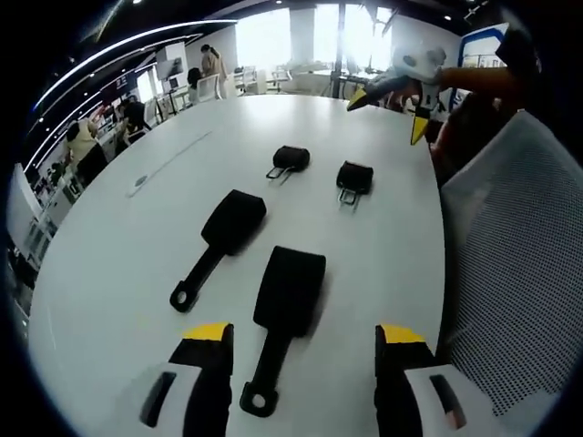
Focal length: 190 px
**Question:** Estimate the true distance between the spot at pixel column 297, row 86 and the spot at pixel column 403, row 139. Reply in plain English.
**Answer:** Best guess: 143.4in.

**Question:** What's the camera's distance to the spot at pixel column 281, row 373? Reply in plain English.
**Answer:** Its depth is about 5.1in.

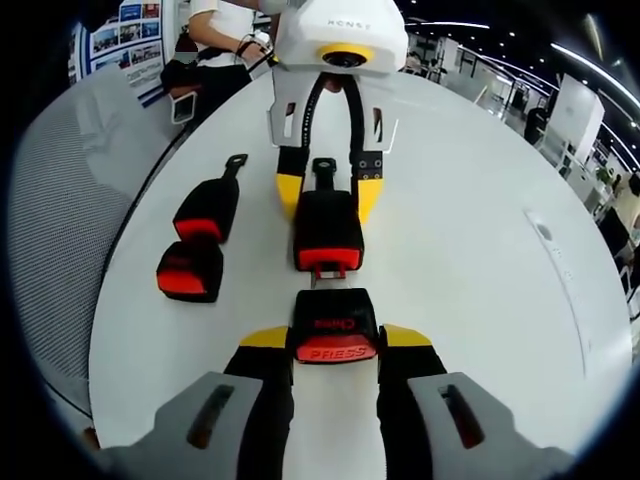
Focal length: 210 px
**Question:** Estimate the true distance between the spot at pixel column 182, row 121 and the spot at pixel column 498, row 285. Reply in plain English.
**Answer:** Best guess: 82.1in.

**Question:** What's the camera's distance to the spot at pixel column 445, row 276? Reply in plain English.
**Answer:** Its depth is about 6.5in.

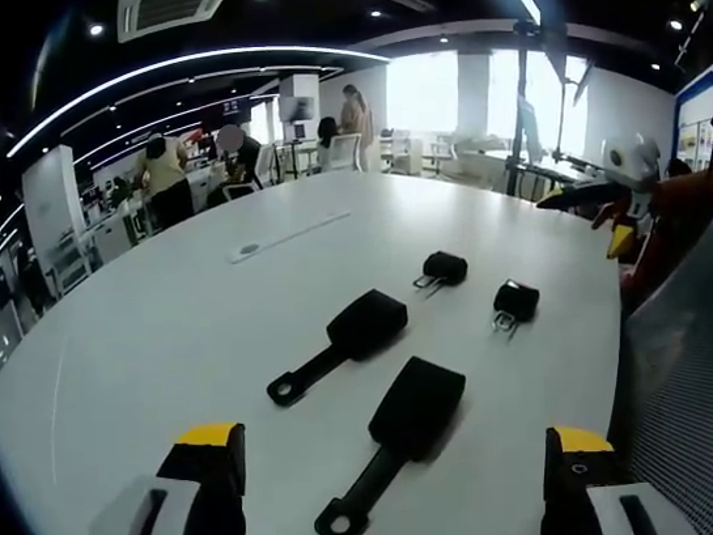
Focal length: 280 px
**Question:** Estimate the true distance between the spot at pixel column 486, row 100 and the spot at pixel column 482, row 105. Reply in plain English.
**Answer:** Best guess: 4.5in.

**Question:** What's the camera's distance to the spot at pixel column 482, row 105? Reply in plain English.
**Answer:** Its depth is about 136.4in.

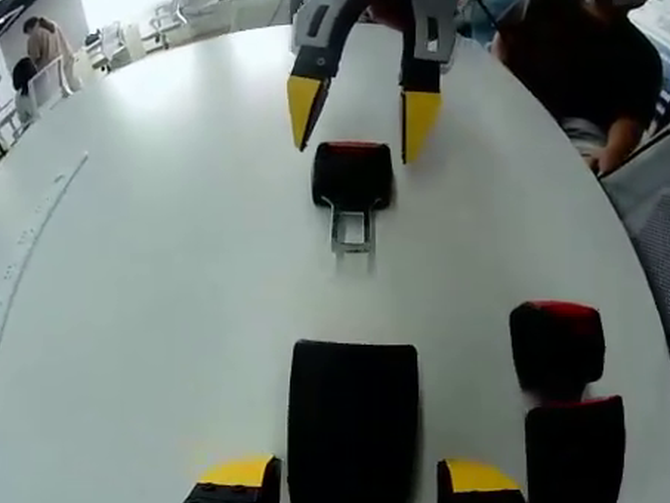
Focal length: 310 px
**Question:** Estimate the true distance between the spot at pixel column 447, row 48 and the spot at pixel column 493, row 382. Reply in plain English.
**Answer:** Best guess: 7.7in.

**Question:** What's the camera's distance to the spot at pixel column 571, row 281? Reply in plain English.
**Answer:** Its depth is about 6.5in.

